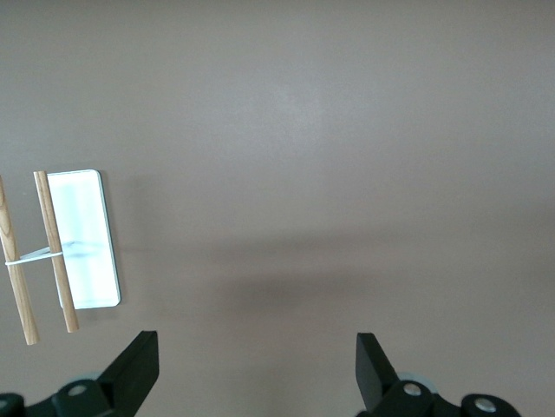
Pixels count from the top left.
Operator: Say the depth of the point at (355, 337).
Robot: 59.2 cm
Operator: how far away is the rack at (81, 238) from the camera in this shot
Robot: 57.9 cm
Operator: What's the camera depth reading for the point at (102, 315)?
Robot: 60.2 cm
